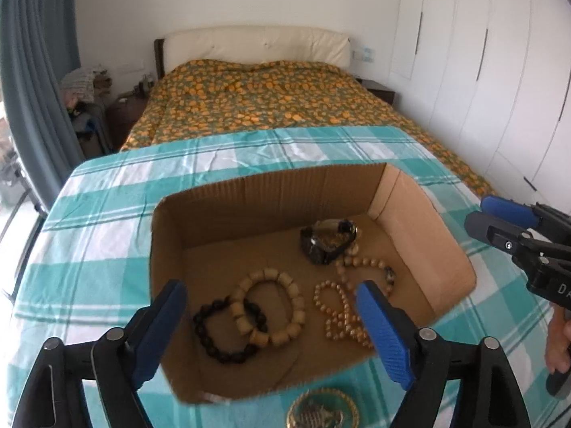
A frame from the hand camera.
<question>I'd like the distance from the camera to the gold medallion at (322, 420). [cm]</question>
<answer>Roughly 16.0 centimetres</answer>
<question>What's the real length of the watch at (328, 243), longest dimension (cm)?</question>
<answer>Roughly 7.4 centimetres</answer>
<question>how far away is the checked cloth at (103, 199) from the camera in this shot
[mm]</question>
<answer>Roughly 376 millimetres</answer>
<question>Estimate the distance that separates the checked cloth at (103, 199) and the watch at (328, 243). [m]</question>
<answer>Roughly 0.386 metres</answer>
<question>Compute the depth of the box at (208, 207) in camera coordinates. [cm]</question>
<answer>Roughly 26.4 centimetres</answer>
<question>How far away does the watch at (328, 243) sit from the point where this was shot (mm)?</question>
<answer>Roughly 293 millimetres</answer>
